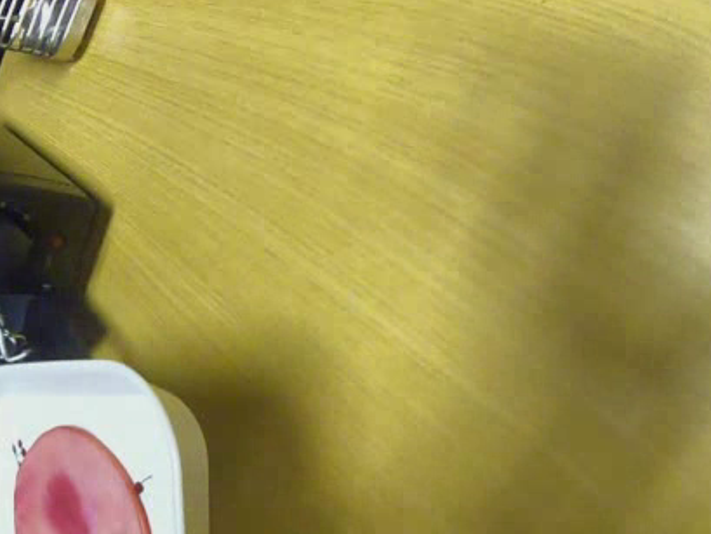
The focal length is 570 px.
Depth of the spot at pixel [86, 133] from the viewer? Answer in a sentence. The spot at pixel [86, 133] is at a depth of 353 mm.
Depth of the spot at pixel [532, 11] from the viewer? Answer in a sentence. The spot at pixel [532, 11] is at a depth of 211 mm.
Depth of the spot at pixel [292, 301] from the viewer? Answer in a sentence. The spot at pixel [292, 301] is at a depth of 269 mm.
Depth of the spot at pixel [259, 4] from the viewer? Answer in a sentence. The spot at pixel [259, 4] is at a depth of 280 mm.
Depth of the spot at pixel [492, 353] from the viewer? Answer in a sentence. The spot at pixel [492, 353] is at a depth of 220 mm.
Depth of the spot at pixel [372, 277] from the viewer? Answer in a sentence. The spot at pixel [372, 277] is at a depth of 248 mm.
